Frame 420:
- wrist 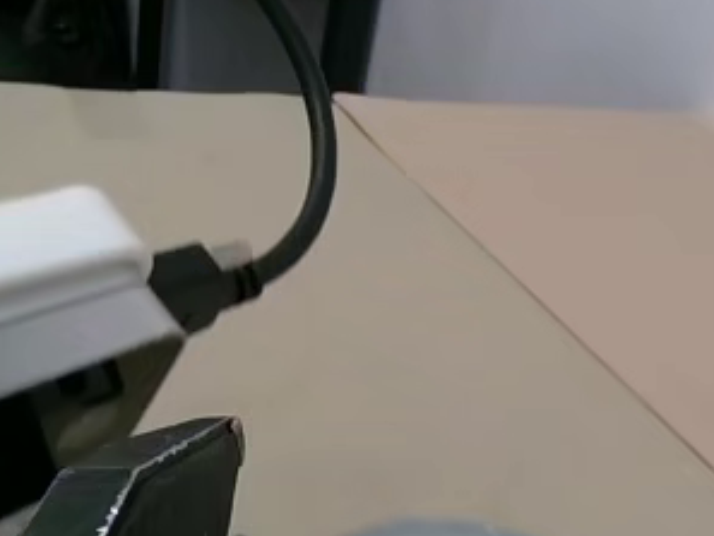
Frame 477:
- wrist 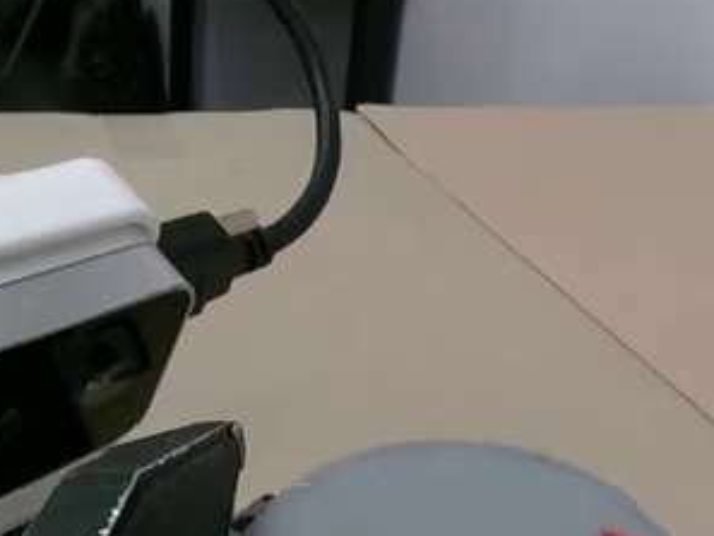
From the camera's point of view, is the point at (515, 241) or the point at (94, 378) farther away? point at (515, 241)
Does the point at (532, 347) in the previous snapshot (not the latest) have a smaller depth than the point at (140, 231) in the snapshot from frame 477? nope
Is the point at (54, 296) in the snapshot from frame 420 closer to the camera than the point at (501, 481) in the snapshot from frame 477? nope
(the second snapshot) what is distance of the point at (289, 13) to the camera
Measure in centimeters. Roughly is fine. 22
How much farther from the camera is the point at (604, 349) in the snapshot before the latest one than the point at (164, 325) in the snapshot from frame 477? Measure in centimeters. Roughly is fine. 31
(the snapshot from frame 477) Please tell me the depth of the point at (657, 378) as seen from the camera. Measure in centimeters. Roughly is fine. 43
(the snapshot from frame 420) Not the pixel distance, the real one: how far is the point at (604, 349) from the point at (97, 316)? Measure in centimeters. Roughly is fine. 37
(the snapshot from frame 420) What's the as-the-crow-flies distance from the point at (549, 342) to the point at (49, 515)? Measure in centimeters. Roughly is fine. 41
